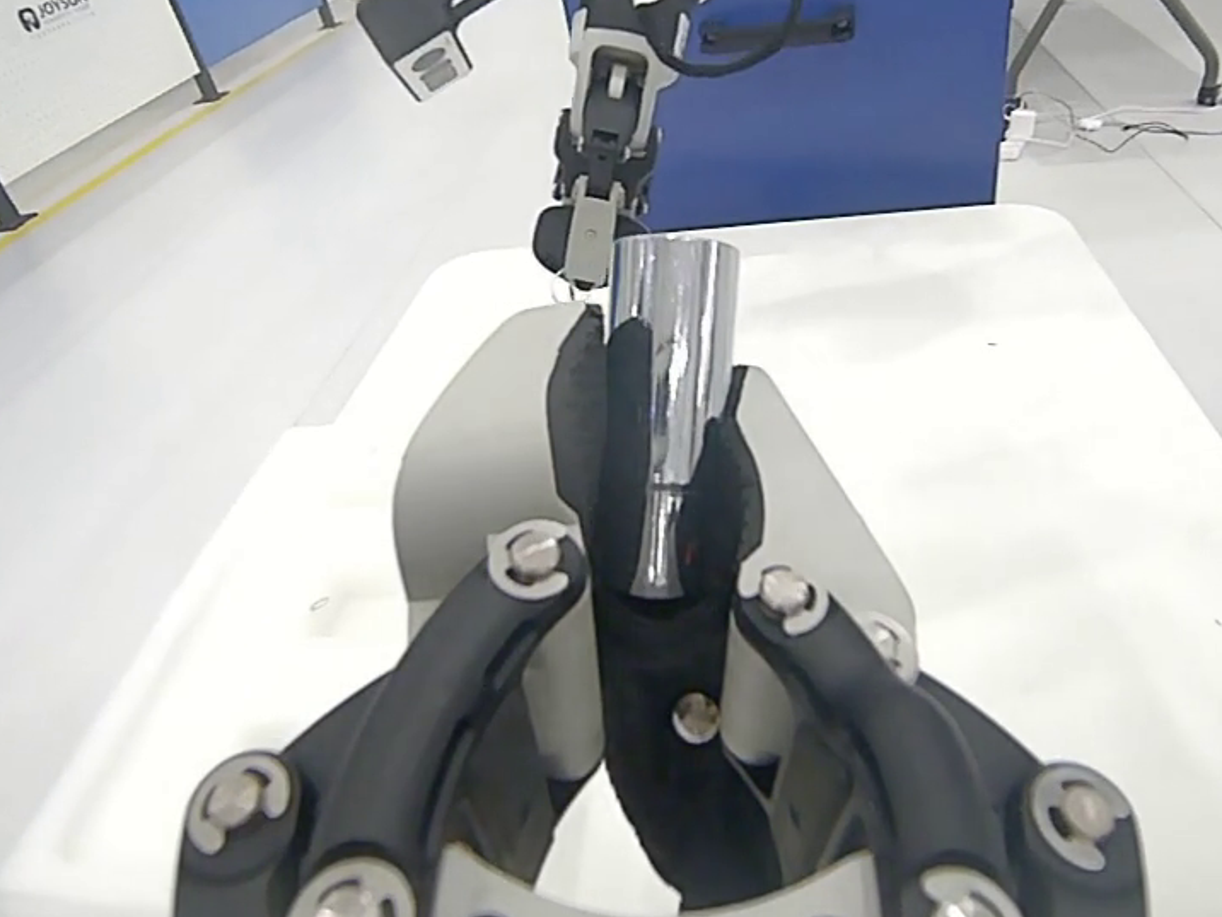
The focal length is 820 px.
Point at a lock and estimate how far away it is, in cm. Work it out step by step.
Position in the image: (671, 321)
Edges: (672, 234), (672, 598)
Span in the image = 598 − 234 = 364 px
True span ≈ 5.4 cm
Distance from the camera = focal length × true span / span in the image = 820 × 5.4 / 364 = 12.2 cm
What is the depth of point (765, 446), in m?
0.113
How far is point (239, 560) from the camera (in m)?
0.461
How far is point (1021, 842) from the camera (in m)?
0.070
